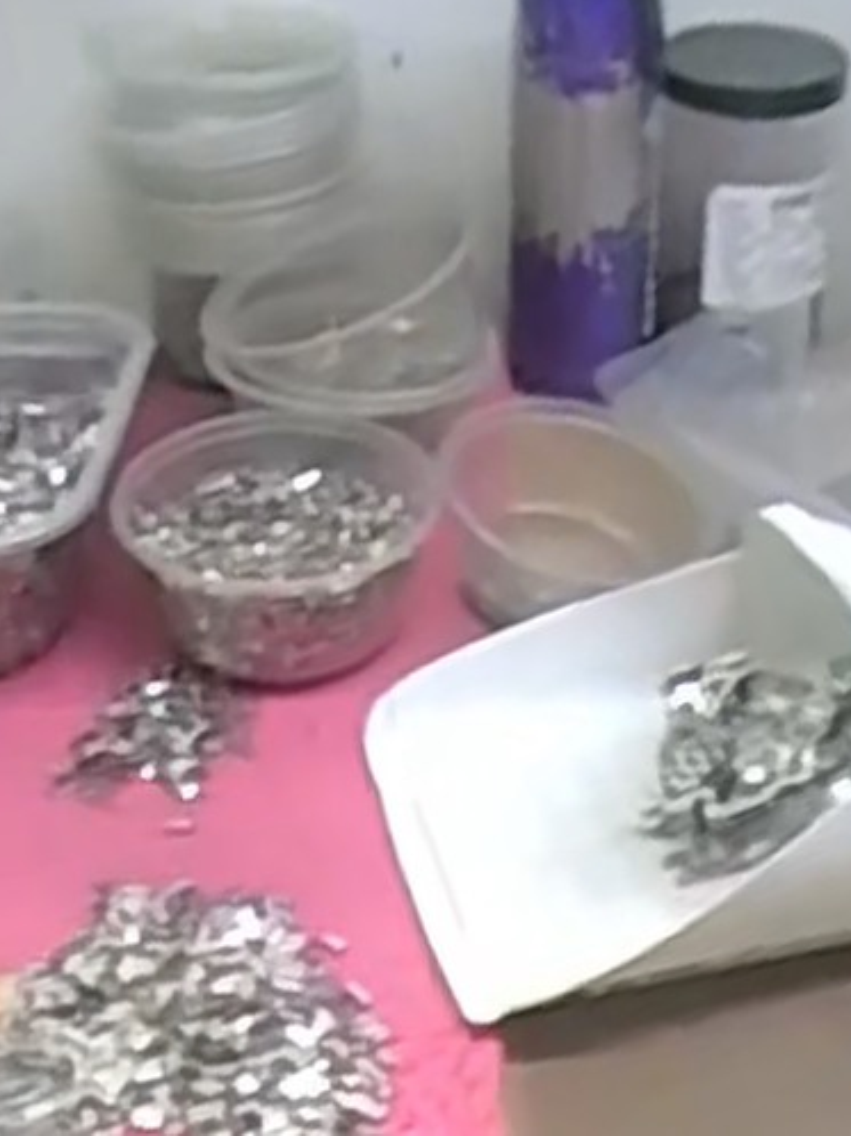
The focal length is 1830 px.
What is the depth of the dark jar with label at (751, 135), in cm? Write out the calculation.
Edges: (705, 23), (690, 316)
Real span ≈ 13.4 cm
Span in pixels = sqrt((705 - 690)^2 + (316 - 23)^2) = 293 px
Depth = focal length * real span / span in pixels = 1830 * 13.4 / 293 = 83.7 cm
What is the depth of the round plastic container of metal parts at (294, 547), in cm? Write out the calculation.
Edges: (109, 516), (437, 516)
Real span ≈ 12.1 cm
Span in pixels = 437 - 109 = 328 px
Depth = focal length * real span / span in pixels = 1830 * 12.1 / 328 = 67.5 cm
